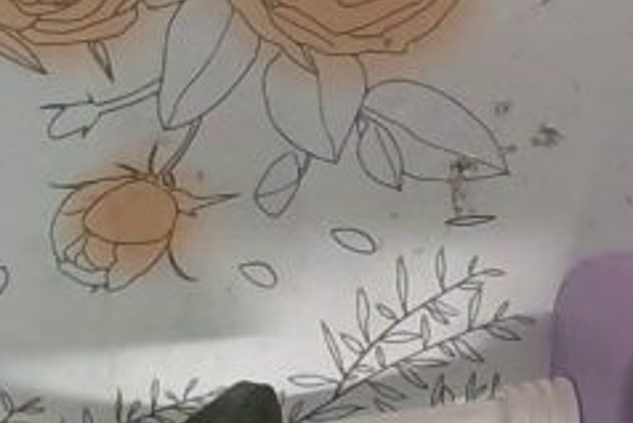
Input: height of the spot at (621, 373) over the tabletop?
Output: Approximately 3 centimeters
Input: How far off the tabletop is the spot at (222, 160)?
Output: Approximately 0 centimeters
